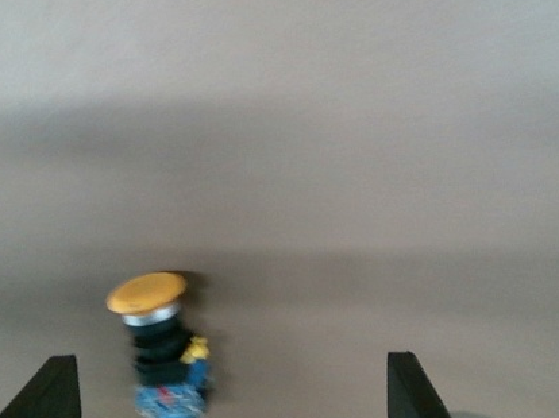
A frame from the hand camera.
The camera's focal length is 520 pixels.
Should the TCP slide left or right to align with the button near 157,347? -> Left
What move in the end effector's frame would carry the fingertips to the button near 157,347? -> 5.0 cm left / 5.4 cm down / 12.3 cm forward
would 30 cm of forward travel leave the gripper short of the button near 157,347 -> No
